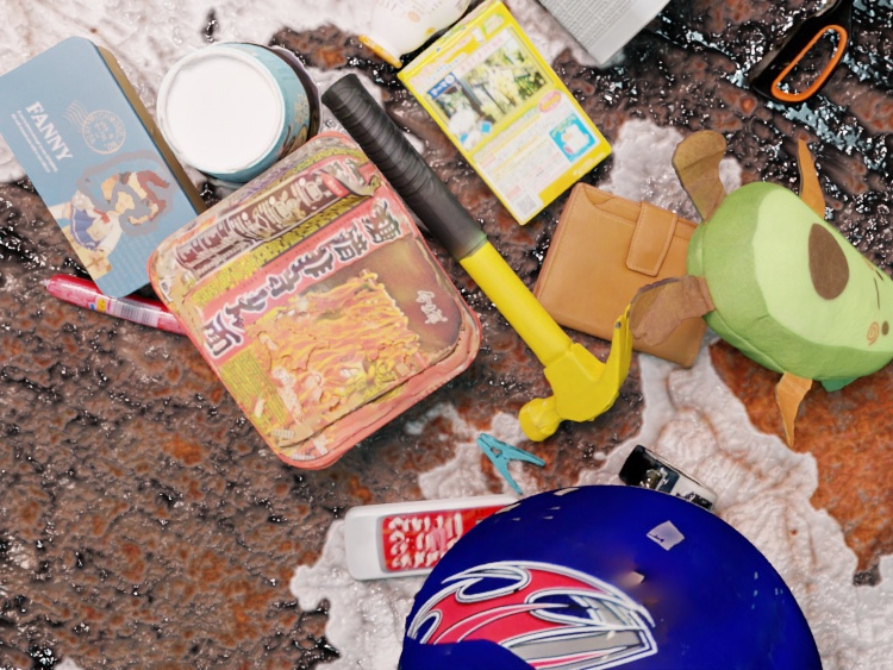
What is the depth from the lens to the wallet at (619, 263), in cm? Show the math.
Edges: (538, 274), (706, 329)
Actual size parallel to the image plane ≈ 13.0 cm
Size in pixels = √((706 - 538)² + (329 - 274)²) = 177 px
Focal length ≈ 1090 px
Depth = focal length · actual size / size in pixels = 1090 · 13.0 / 177 = 80.1 cm
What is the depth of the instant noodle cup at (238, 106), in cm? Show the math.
Edges: (155, 114), (320, 114)
Actual size parallel to the image plane ≈ 11.0 cm
Size in pixels = 320 - 155 = 165 px
Depth = focal length · actual size / size in pixels = 1090 · 11.0 / 165 = 72.7 cm
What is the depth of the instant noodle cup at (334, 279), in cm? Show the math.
Edges: (238, 189), (398, 416)
Actual size parallel to the image plane ≈ 18.8 cm
Size in pixels = √((398 - 238)² + (416 - 189)²) = 278 px
Depth = focal length · actual size / size in pixels = 1090 · 18.8 / 278 = 73.7 cm
